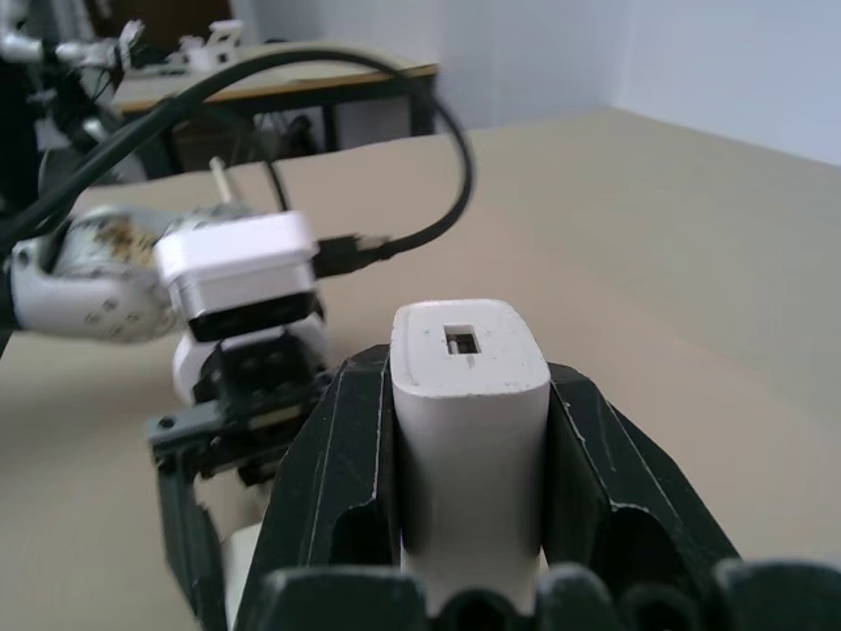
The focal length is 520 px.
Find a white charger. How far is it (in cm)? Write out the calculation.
Location: (468, 364)
Endpoints: (402, 458), (541, 456)
Apparent size = sqrt((541 - 402)^2 + (458 - 456)^2) = 139 px
Real size ≈ 1.9 cm
Distance = focal length * real size / apparent size = 520 * 1.9 / 139 = 7.1 cm
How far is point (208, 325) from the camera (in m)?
0.175
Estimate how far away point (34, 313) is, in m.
0.229
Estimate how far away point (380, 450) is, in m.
0.064
